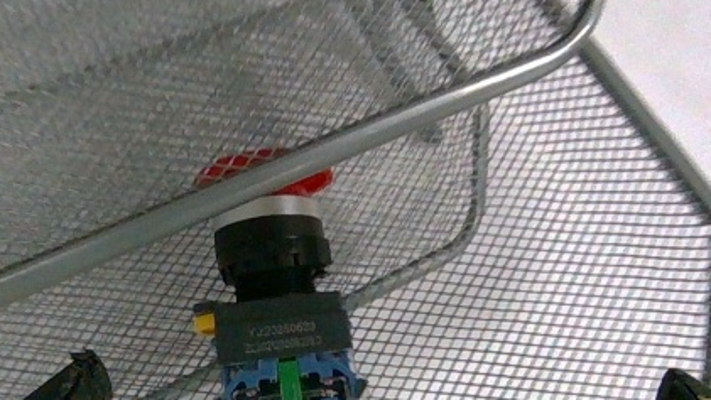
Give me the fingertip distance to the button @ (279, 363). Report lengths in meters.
About 0.066 meters from the button @ (279, 363).
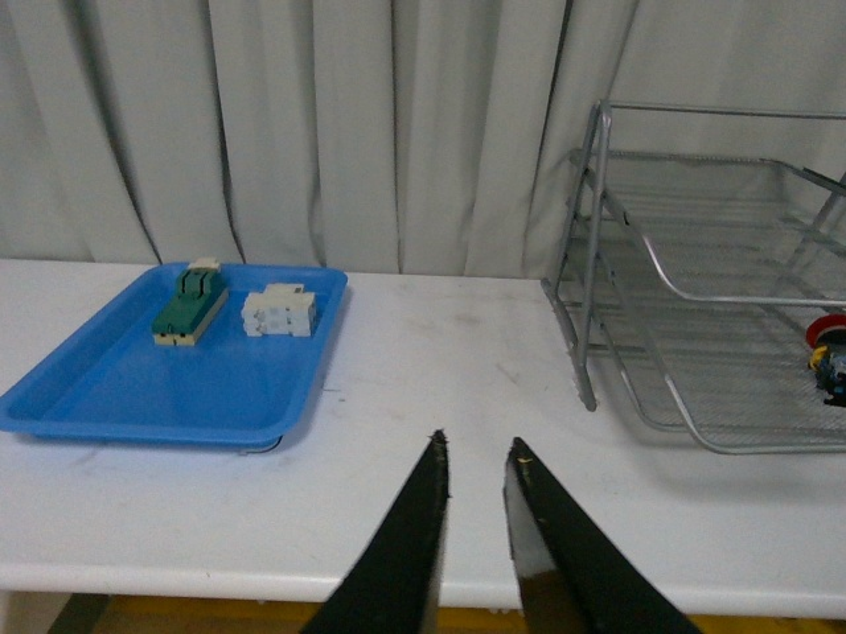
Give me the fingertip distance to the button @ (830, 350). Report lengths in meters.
About 0.403 meters from the button @ (830, 350).
